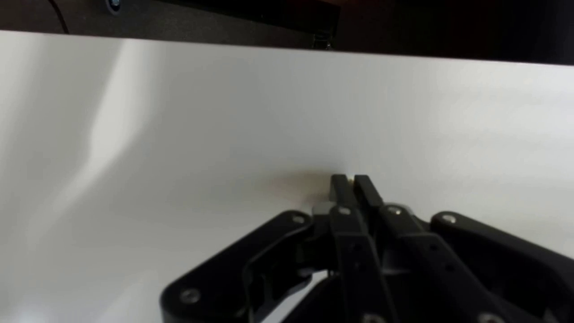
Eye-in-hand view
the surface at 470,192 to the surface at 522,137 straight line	40 mm.
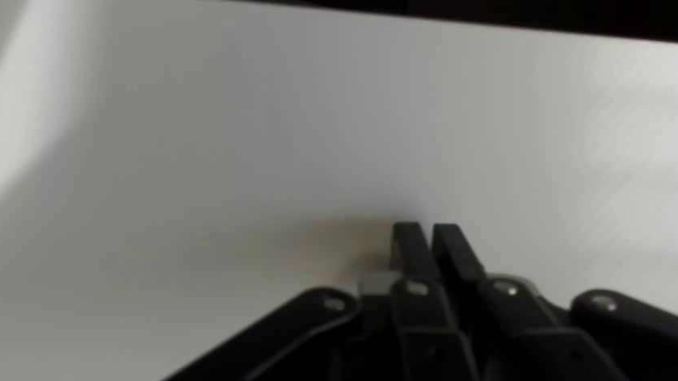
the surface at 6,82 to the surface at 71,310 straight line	69 mm.
